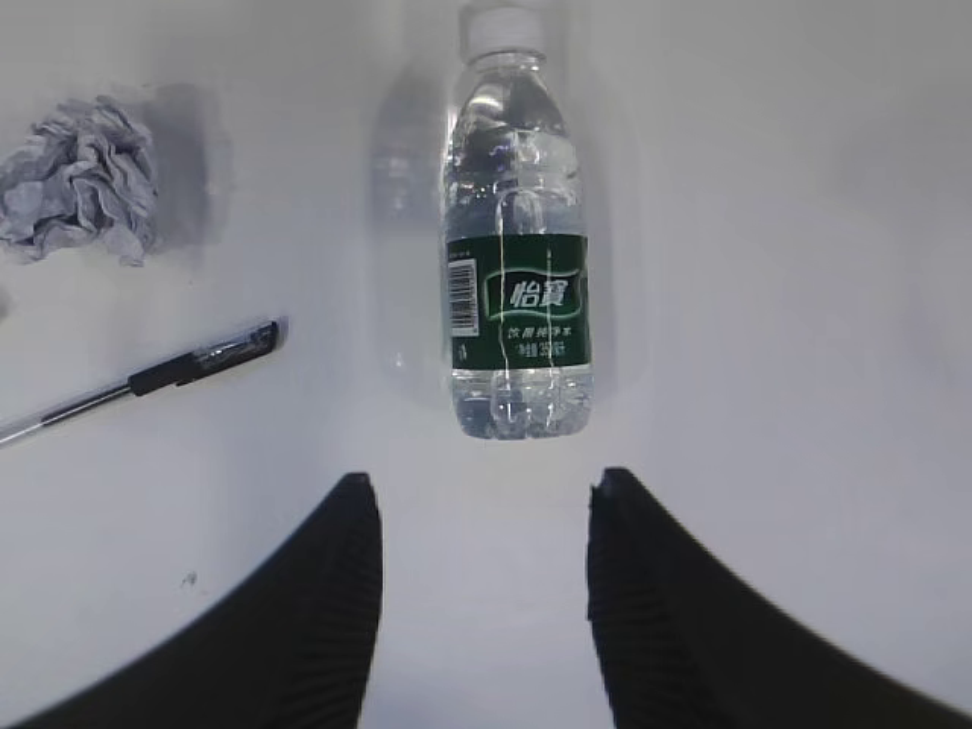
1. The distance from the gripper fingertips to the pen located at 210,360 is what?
25.1 cm
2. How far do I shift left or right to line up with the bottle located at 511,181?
1.5 cm to the right
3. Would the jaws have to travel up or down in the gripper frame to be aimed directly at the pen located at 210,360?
down
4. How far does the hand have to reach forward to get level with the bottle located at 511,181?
19.7 cm
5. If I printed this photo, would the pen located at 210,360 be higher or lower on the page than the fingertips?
higher
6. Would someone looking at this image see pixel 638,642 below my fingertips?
yes
